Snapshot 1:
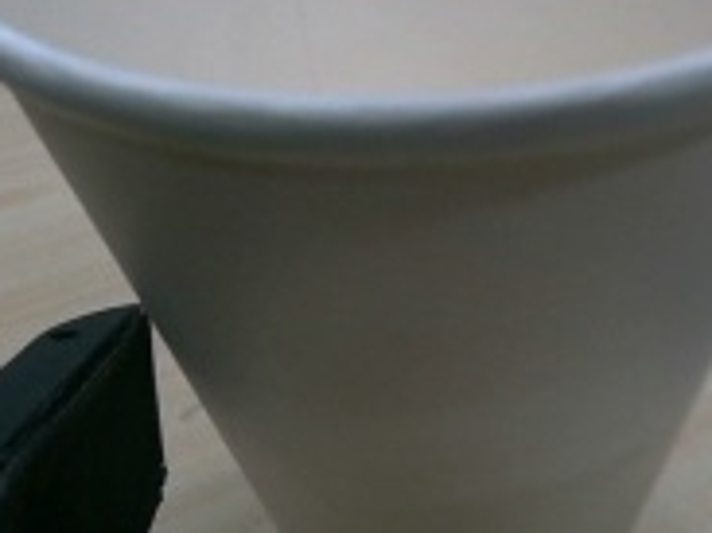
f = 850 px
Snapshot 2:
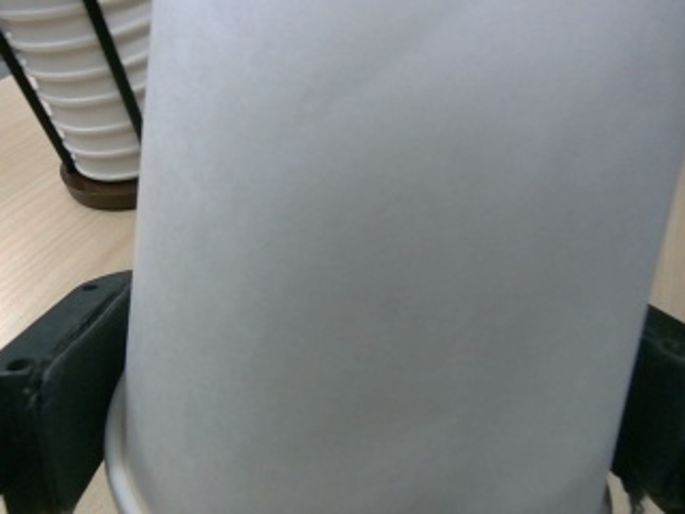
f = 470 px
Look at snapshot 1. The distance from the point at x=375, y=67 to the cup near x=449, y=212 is 7.7 cm.
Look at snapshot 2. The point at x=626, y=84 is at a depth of 4.7 cm.
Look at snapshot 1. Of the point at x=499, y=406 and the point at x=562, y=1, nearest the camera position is the point at x=499, y=406.
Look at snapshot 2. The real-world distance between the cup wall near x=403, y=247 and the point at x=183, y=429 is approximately 3.8 cm.
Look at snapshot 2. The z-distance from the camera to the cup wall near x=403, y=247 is 4.7 cm.
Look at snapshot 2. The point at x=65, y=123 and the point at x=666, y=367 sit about 27.0 cm from each other.
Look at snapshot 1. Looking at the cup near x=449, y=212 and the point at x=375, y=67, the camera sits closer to the cup near x=449, y=212.
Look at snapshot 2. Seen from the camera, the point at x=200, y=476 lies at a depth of 5.9 cm.
